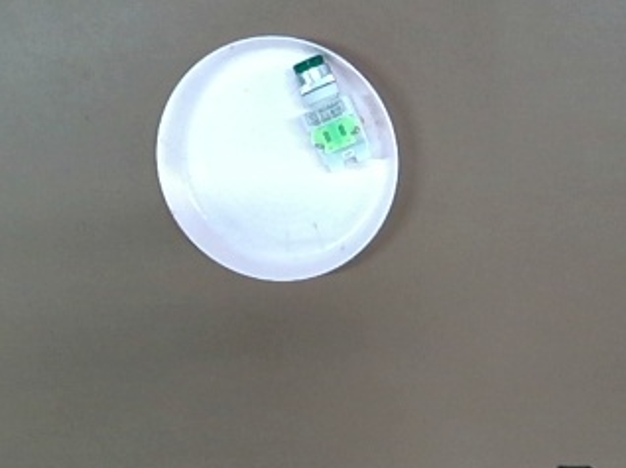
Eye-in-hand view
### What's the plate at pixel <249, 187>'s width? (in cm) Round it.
18 cm

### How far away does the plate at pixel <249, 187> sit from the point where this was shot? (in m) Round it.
0.59 m

